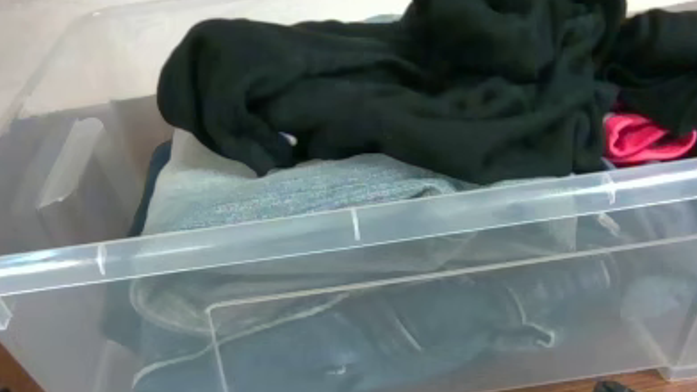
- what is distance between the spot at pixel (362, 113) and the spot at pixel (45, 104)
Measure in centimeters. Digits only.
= 17
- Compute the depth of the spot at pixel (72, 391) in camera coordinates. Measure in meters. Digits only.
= 0.22
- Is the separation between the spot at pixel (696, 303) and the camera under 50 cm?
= Yes.
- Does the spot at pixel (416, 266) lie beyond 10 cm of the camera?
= Yes.
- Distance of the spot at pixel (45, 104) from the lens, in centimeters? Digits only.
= 29
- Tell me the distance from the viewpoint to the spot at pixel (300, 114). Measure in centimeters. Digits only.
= 24
